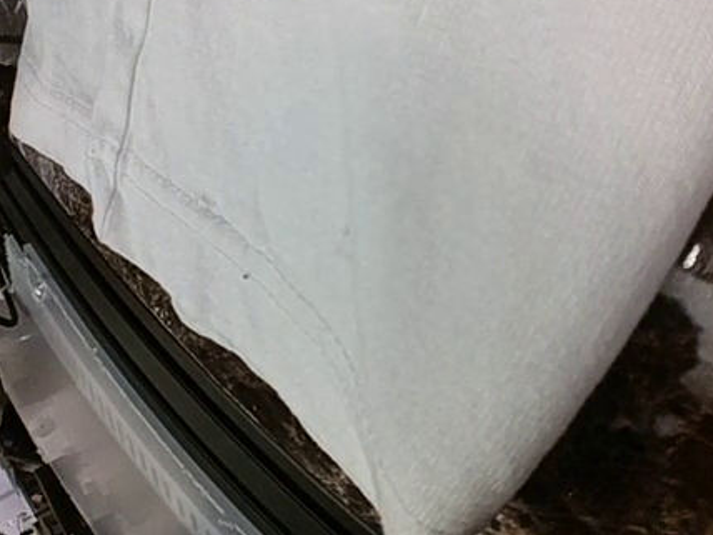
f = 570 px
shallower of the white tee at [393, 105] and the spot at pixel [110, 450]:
white tee at [393, 105]
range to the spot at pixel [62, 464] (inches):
20.7
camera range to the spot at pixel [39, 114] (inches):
6.5
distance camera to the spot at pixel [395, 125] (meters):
0.071
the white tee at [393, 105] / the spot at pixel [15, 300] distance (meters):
0.415
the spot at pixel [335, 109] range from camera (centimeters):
7.9
